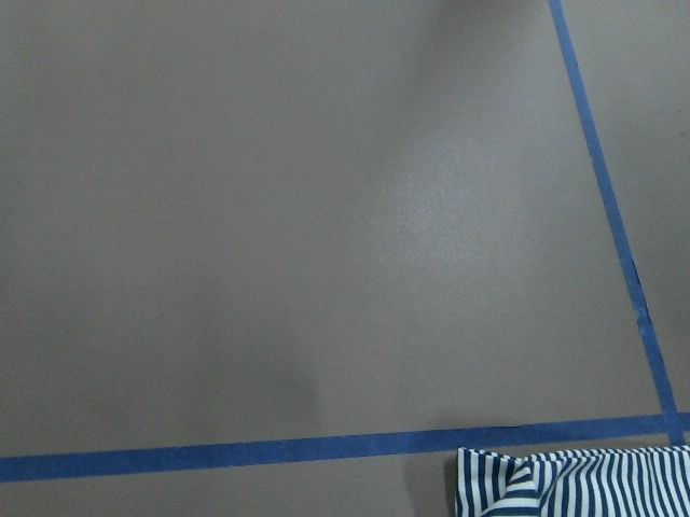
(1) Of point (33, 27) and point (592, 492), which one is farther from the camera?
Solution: point (33, 27)
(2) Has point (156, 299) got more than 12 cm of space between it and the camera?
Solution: Yes.
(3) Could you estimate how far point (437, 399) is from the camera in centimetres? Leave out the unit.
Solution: 25.1
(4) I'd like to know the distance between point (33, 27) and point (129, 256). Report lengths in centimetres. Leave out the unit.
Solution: 15.2
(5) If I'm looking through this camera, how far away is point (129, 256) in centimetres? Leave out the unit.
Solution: 24.7
